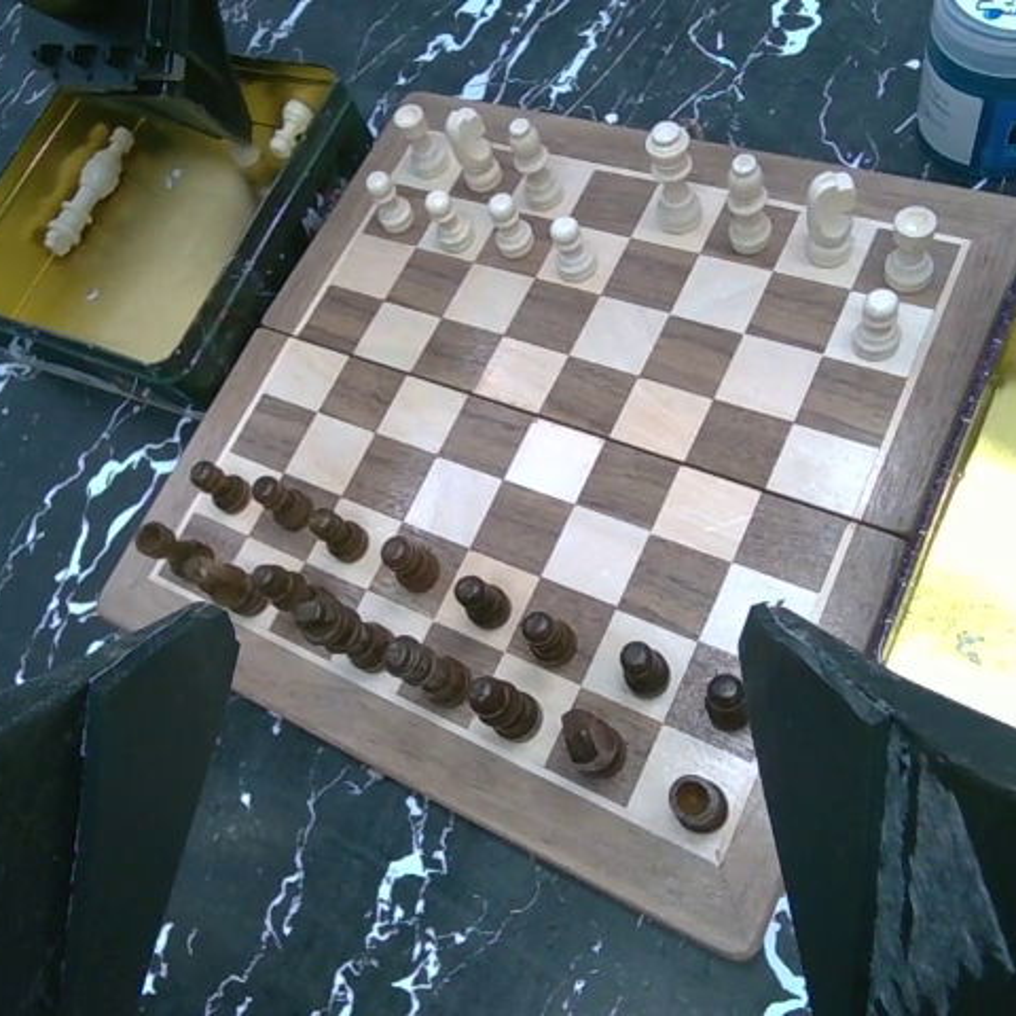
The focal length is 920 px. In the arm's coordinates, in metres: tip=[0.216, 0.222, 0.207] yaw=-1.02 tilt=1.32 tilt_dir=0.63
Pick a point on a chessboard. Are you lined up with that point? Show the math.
Chessboard: at (623, 439)
Where the gripper would land, going straight down: (652, 781)
Offset right in the picture: about -0.001 m
Offset up in the picture: about 0.124 m
Picture right, in the arm's axes = (cos(yaw), sin(yaw)) = (cos(-1.02), sin(-1.02)) = (0.523, -0.852)
Picture up, in the arm's axes = (-sin(yaw), cos(yaw)) = (0.852, 0.523)
Move = offset right * picture right + offset up * picture up = -0.001 * (0.523, -0.852) + 0.124 * (0.852, 0.523) = (0.105, 0.066) m
Goal = tip + move = (0.216, 0.222) + (0.105, 0.066) = (0.321, 0.288) m
Distance to move = sqrt(0.105^2 + 0.066^2) = 0.124 m
Lined up (within 0.02 m)? 0.124 >= 0.02, so no
